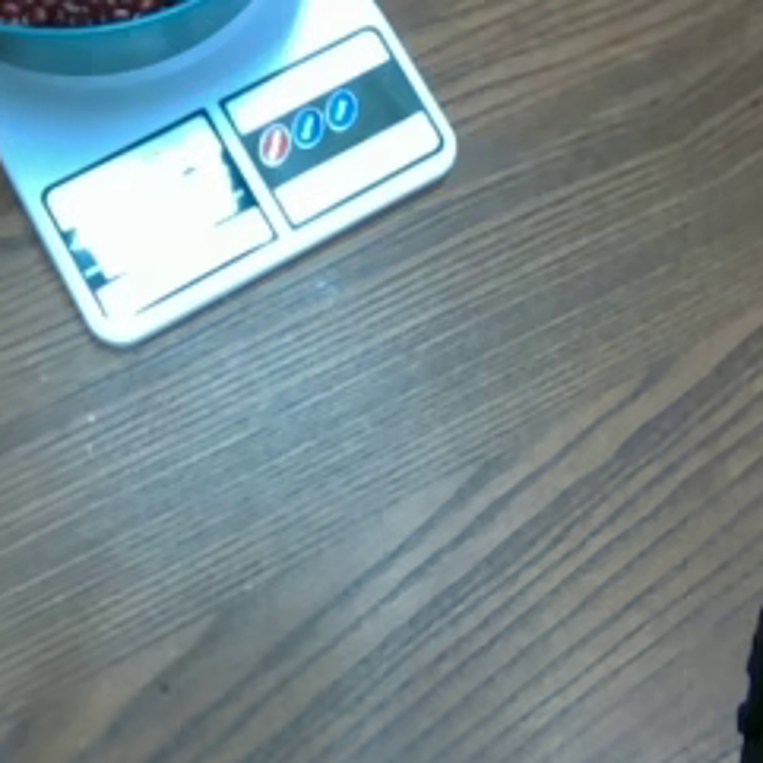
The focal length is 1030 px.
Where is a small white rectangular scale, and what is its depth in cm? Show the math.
Pixel: (194, 163)
Edges: (22, 199), (377, 10)
Size in the image = sqrt((377 - 22)**2 + (199 - 10)**2) = 402 px
Actual size ~ 15.1 cm
Depth = focal length * actual size / size in the image = 1030 * 15.1 / 402 = 38.7 cm
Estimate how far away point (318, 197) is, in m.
0.38
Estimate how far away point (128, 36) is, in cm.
31.4
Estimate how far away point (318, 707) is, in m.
0.34
